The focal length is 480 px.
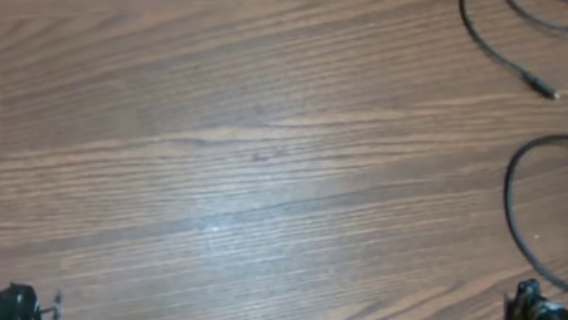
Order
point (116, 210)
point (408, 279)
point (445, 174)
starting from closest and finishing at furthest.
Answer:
point (116, 210), point (408, 279), point (445, 174)

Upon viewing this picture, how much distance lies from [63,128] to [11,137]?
1.53 inches

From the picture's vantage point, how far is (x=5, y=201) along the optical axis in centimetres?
36.0

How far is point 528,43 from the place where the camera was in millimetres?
508

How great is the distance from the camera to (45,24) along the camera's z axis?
41.0cm

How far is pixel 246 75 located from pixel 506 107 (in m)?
0.258

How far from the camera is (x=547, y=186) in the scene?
1.497ft

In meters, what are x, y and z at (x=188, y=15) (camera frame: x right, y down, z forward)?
(-0.088, -0.133, 0.439)

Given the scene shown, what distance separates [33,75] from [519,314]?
0.405 m

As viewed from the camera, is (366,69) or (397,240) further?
(366,69)

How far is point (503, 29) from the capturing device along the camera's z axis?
0.507 m

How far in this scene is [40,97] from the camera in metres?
0.389

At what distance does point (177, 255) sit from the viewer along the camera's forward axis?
37.3 cm

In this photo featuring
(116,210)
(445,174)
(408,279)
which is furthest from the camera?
(445,174)

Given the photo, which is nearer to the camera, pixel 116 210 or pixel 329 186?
pixel 116 210

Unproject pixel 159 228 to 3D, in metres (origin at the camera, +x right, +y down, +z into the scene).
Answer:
(-0.096, 0.053, 0.376)

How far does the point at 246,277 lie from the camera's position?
0.378 meters

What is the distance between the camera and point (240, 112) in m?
0.420

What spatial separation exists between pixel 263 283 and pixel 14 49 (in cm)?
28.3

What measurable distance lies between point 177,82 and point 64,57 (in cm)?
9.7

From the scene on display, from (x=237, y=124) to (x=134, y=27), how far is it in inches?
5.03

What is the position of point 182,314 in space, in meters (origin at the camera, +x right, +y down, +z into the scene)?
(-0.075, 0.114, 0.361)

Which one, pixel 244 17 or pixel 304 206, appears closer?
pixel 304 206
